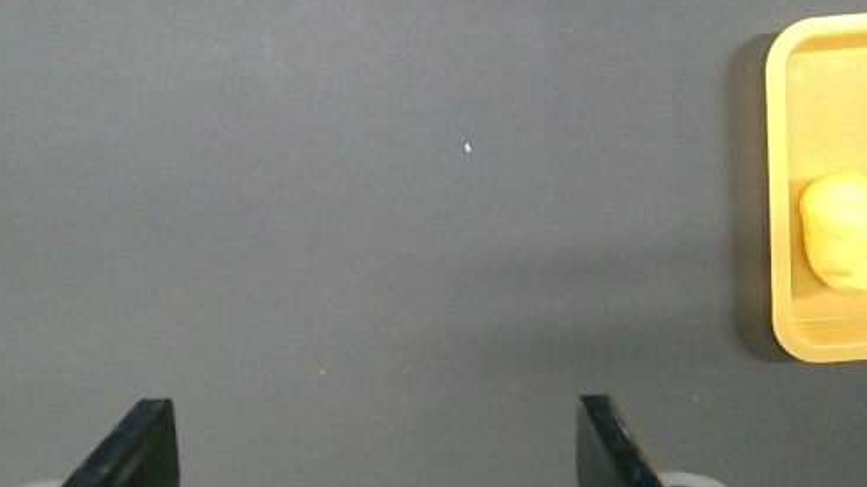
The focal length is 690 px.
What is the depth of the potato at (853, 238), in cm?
49.9
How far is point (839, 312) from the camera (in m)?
0.547
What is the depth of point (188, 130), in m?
0.548
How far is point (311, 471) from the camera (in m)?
0.575
